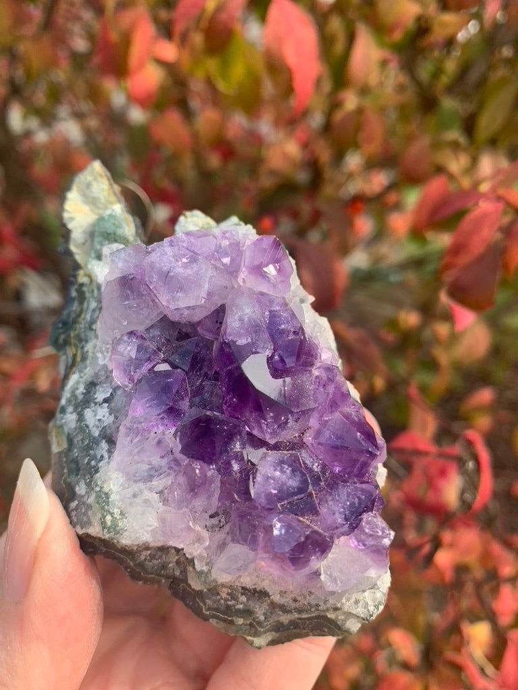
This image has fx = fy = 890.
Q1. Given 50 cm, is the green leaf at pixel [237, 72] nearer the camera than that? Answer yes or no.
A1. yes

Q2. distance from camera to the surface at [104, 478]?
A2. around 27.9 cm

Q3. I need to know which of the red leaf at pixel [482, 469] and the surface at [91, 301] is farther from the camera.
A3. the red leaf at pixel [482, 469]

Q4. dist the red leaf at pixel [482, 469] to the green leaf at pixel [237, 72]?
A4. around 18.7 cm

